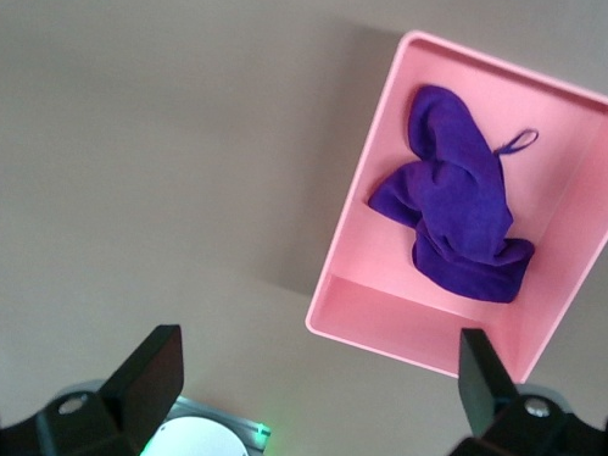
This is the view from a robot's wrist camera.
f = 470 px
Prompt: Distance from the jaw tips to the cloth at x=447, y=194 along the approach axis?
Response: ~0.32 m.

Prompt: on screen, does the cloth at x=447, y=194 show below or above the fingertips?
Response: Above.

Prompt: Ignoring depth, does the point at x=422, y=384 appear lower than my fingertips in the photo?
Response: Yes.

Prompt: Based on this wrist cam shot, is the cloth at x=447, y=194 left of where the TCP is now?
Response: No.

